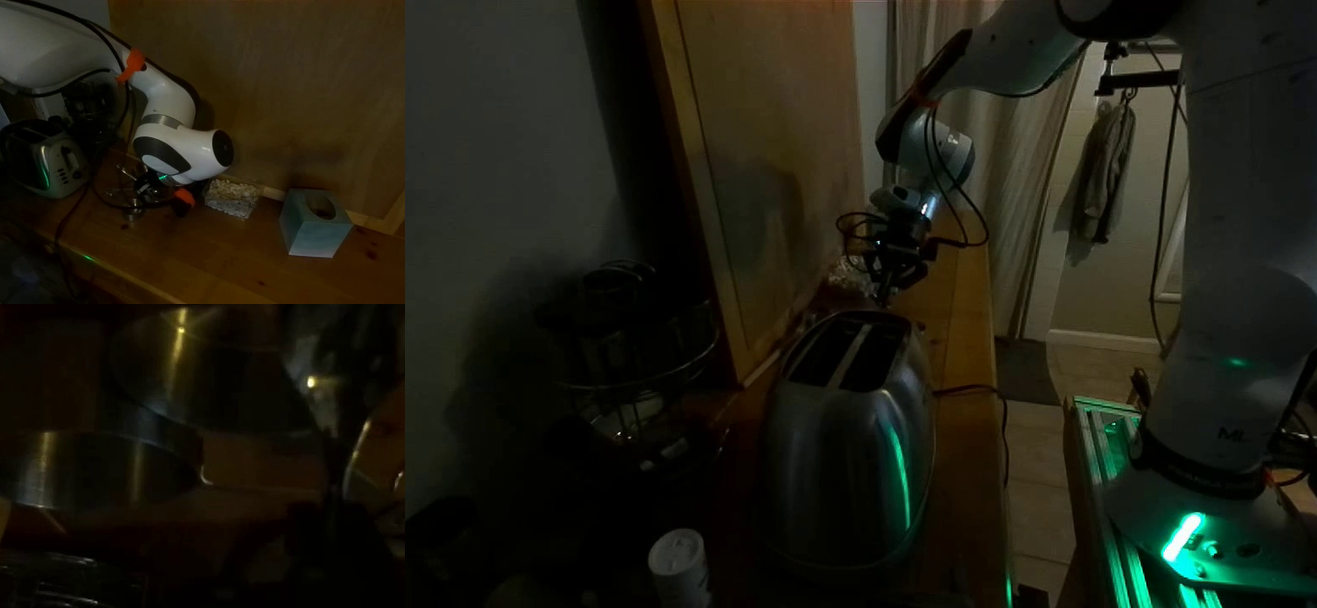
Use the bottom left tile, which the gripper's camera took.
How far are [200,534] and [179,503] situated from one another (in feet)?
0.186

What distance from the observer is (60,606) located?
522mm

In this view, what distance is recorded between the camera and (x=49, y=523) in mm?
459

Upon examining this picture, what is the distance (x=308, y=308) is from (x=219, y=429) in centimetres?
8.3

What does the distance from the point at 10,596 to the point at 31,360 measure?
403mm

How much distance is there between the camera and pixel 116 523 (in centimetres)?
44.3

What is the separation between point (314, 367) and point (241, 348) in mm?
74

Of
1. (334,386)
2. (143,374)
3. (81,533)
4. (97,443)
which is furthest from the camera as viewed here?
(81,533)

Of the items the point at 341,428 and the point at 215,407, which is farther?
the point at 215,407

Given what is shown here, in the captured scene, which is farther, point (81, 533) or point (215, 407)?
point (81, 533)

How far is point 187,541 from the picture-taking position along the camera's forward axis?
455 mm

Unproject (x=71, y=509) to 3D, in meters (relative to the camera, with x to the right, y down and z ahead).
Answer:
(-0.054, 0.022, 0.270)

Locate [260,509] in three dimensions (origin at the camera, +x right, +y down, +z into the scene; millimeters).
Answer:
(34, 31, 375)

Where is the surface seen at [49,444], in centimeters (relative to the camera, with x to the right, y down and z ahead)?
(-6.2, -0.4, 26.7)

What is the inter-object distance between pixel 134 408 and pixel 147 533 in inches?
9.89

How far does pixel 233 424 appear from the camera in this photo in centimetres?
21.5

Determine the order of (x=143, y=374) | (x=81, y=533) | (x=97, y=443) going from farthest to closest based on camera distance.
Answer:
(x=81, y=533) → (x=97, y=443) → (x=143, y=374)

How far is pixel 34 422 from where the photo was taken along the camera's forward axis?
7.87 inches

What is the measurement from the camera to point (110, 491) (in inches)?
10.62

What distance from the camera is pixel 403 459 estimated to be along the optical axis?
289mm

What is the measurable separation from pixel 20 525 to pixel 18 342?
0.282 meters

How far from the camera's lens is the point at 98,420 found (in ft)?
0.661
